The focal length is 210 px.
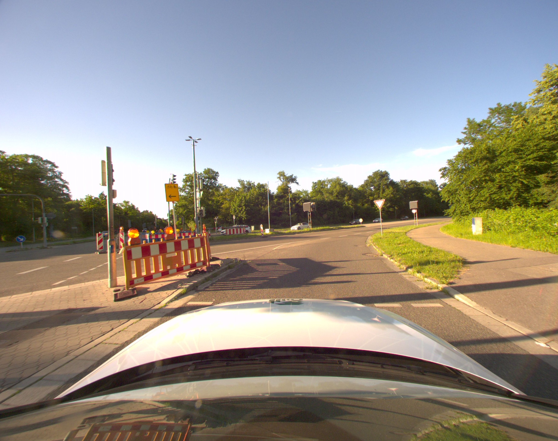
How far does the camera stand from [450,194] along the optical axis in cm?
2023

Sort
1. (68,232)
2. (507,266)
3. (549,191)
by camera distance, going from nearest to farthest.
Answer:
(507,266)
(549,191)
(68,232)

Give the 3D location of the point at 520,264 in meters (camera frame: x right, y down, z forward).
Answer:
(6.41, 1.21, 5.63)

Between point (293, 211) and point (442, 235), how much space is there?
44072 mm

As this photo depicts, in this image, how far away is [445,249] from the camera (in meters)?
8.64

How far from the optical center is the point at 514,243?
26.9ft

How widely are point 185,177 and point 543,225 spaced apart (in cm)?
6949

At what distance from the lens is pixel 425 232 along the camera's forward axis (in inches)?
695

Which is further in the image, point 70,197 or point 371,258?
point 70,197

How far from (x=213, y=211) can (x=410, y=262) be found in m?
58.8

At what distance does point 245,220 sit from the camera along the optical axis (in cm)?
4936

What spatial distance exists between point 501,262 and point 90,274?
12.9 metres

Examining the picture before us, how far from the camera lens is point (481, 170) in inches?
687

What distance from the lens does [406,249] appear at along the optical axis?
876 centimetres

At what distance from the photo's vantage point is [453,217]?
19.7m

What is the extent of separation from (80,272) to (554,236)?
17543mm

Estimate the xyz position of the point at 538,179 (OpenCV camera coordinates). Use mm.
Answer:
(18826, -2909, 15375)

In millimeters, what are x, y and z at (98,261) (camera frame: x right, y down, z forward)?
(-8884, 1984, 10033)

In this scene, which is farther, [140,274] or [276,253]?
[276,253]

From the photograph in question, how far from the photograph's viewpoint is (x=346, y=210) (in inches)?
2754

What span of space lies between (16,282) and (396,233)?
20.6 meters

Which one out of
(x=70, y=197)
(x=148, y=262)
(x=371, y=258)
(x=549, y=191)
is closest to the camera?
(x=371, y=258)

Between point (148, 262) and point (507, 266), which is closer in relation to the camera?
point (507, 266)
